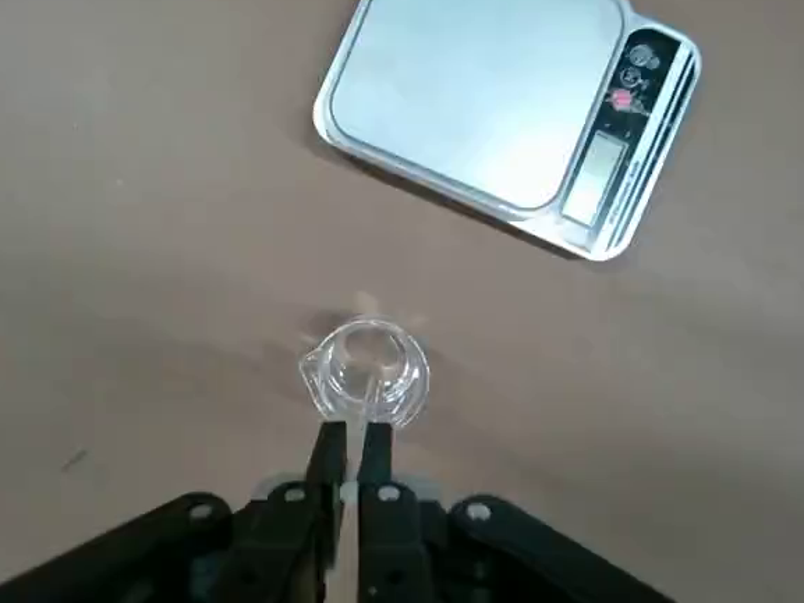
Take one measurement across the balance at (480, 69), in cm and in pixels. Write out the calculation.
True size ~ 20.1 cm
Edges: (355, 14), (667, 153)
Size in pixels = sqrt((667 - 355)**2 + (153 - 14)**2) = 342 px
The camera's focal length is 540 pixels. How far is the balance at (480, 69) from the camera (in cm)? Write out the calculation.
Depth = focal length * true size / size in pixels = 540 * 20.1 / 342 = 31.7 cm
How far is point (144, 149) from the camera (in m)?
0.33
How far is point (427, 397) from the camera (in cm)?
33.9
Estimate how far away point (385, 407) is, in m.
0.34
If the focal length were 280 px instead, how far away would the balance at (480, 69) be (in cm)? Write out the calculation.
Depth = focal length * true size / size in pixels = 280 * 20.1 / 342 = 16.5 cm
